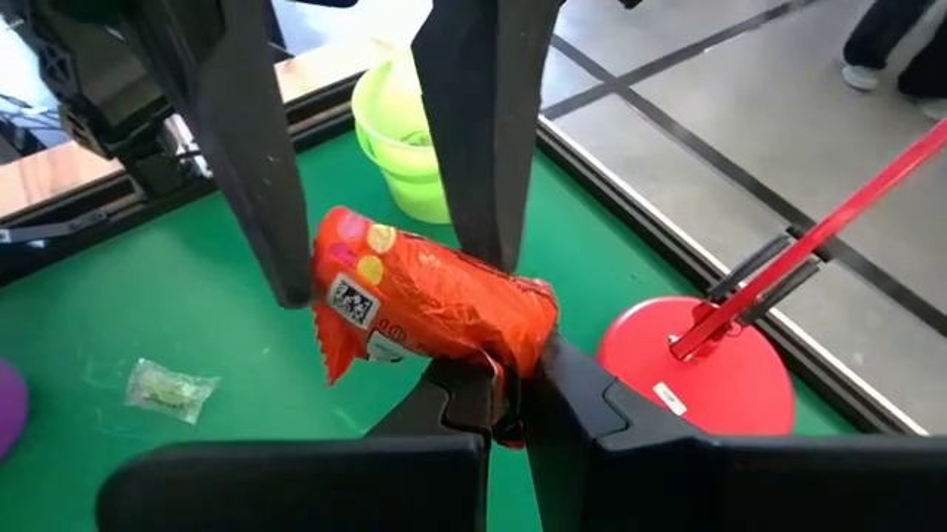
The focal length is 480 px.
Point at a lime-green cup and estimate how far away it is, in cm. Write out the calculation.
Pixel: (382, 82)
Edge pixels: (378, 66), (412, 216)
Span in the image = sqrt((412 - 378)**2 + (216 - 66)**2) = 154 px
True span ~ 14.5 cm
Depth = focal length * true span / span in the image = 480 * 14.5 / 154 = 45.2 cm
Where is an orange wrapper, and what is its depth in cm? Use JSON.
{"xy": [412, 300], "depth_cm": 7.5}
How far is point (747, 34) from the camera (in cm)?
216.6
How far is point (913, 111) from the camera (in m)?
1.835
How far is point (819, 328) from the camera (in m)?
1.326
